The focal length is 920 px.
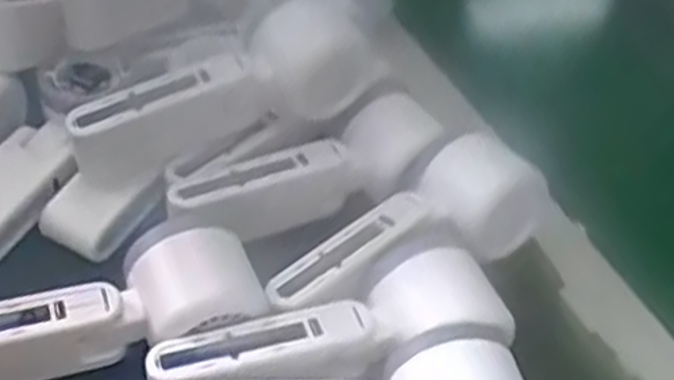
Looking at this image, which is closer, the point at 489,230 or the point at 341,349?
the point at 341,349

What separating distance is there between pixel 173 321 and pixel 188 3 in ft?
0.882

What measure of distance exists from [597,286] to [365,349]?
15.3 cm

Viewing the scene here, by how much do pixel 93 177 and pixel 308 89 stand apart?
0.396ft

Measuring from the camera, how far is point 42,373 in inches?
15.83

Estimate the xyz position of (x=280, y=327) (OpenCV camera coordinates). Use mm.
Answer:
(-25, 61, 405)

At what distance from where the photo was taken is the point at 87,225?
0.461 metres

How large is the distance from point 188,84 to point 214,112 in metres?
0.020

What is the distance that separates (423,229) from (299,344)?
0.309 ft

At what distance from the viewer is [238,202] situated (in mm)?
460

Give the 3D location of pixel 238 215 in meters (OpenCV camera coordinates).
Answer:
(-0.050, 0.013, 0.465)

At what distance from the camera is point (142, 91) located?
45.5cm

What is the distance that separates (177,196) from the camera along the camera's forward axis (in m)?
0.447

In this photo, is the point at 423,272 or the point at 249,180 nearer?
the point at 423,272

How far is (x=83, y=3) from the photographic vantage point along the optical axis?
48.9cm

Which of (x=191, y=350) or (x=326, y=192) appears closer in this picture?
(x=191, y=350)

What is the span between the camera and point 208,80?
18.39 inches

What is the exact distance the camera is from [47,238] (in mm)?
461

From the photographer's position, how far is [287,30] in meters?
0.481

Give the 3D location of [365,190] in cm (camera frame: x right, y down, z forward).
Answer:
(1.5, 0.0, 50.8)

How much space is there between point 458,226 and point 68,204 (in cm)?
19.9
